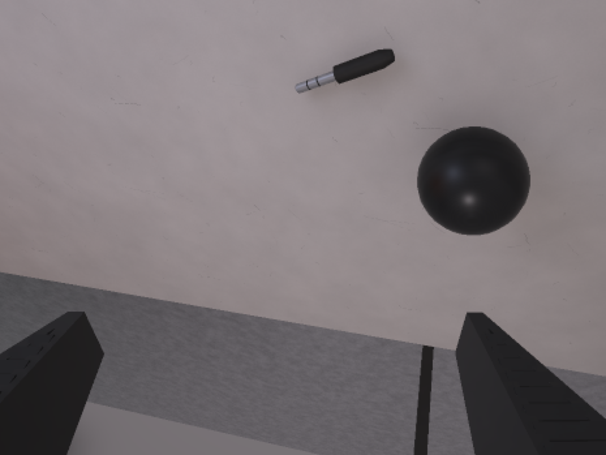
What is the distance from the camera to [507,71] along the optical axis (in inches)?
8.72

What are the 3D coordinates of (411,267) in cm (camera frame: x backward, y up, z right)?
(-38.1, -3.8, 10.1)

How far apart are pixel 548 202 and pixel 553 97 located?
8.7cm

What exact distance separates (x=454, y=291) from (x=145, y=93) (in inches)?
12.40

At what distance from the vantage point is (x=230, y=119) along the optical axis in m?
0.309

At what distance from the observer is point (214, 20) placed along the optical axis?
253mm

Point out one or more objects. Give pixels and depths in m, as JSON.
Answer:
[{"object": "ball", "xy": [473, 180], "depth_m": 0.215}, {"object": "plug", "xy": [351, 69], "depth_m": 0.238}]

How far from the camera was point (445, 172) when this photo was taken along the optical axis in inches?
8.81

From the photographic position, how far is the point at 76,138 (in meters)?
0.375

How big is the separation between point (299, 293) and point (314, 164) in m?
0.195

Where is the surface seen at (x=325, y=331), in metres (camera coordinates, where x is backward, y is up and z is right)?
(-2.274, -0.556, 0.128)

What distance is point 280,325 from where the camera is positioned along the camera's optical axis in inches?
92.63

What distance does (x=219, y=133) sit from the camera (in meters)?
0.322

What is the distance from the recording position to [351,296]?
44.6 cm
